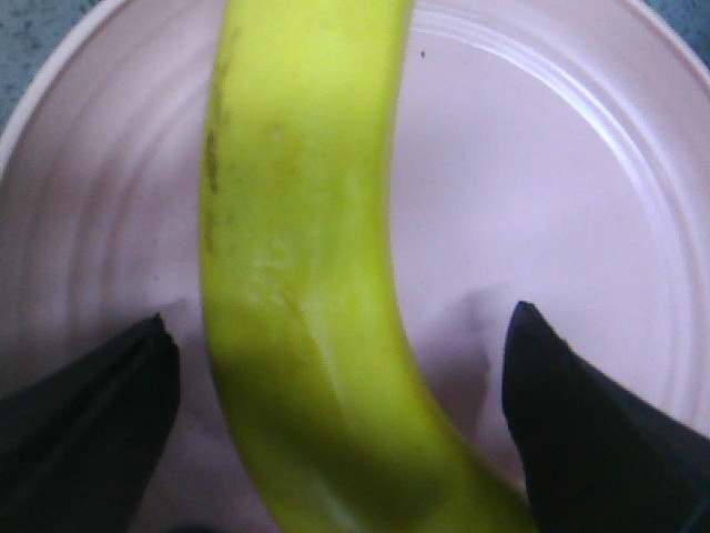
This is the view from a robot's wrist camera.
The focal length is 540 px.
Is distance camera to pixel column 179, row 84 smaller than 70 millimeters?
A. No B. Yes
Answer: A.
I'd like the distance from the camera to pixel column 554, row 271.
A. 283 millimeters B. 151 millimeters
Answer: B.
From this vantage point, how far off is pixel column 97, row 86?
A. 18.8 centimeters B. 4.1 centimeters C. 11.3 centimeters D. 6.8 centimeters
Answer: C.
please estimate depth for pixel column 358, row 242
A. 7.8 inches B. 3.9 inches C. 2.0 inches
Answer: B.
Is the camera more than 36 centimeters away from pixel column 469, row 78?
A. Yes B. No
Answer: B.
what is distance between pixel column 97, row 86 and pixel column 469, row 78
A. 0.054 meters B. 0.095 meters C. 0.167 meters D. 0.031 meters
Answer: B.
